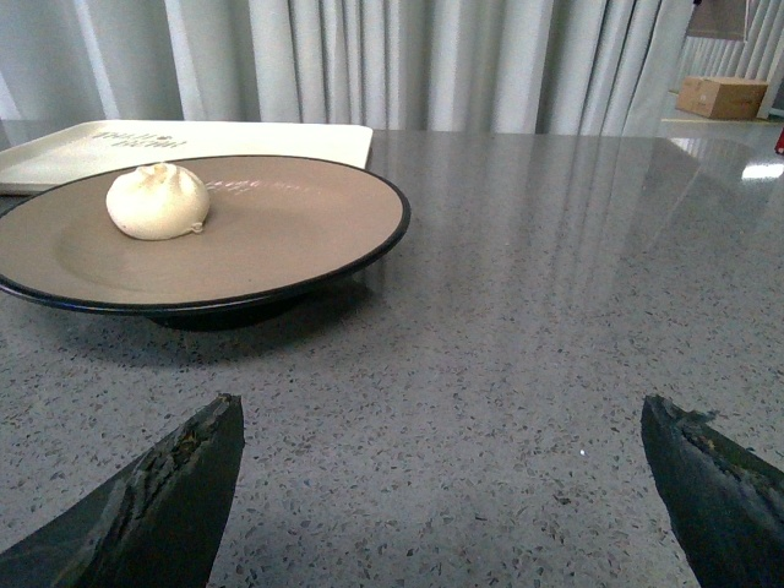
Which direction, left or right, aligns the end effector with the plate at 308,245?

Left

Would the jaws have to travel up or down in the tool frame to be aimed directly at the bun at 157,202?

Down

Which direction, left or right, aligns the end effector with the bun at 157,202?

Left

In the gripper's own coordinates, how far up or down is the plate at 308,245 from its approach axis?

49 millimeters down

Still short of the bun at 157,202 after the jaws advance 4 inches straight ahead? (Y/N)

Y

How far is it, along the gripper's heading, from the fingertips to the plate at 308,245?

~195 millimeters

